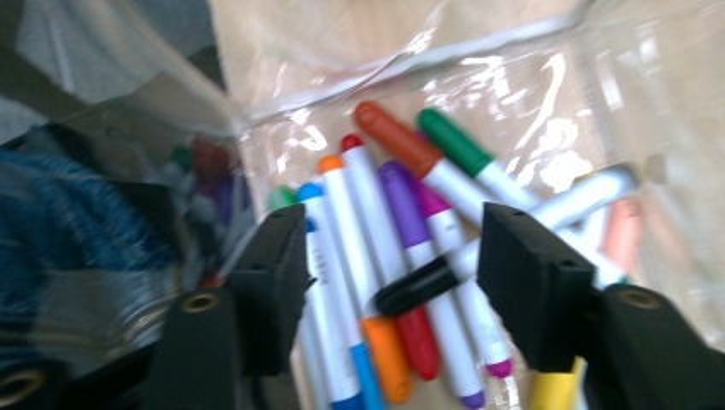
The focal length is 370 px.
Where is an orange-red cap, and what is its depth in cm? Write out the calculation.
Position in the image: (414, 151)
Endpoints: (359, 104), (432, 167)
Apparent span = √((432 - 359)² + (167 - 104)²) = 96 px
Physical span ≈ 4.8 cm
Distance from the camera = focal length × physical span / apparent span = 370 × 4.8 / 96 = 18.5 cm
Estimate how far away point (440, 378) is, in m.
0.200
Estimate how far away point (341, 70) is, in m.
0.218
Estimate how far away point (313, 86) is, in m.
0.217
